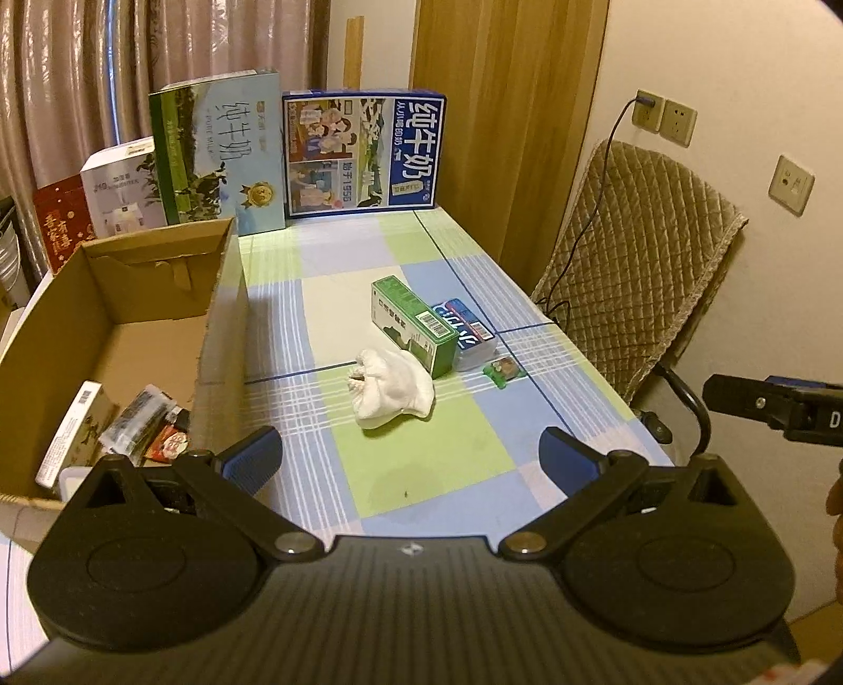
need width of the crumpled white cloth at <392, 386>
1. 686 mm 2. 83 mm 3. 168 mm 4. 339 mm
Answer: 2.
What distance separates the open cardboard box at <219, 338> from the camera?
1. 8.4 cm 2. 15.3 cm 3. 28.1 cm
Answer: 3.
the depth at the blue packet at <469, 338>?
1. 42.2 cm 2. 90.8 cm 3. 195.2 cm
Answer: 1.
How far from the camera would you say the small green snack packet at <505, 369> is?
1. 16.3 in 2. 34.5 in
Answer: 1.
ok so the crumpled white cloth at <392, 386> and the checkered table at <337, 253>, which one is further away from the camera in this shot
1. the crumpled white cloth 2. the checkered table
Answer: 2.
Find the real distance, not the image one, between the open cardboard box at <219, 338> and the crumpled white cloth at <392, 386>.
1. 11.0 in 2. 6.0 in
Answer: 2.
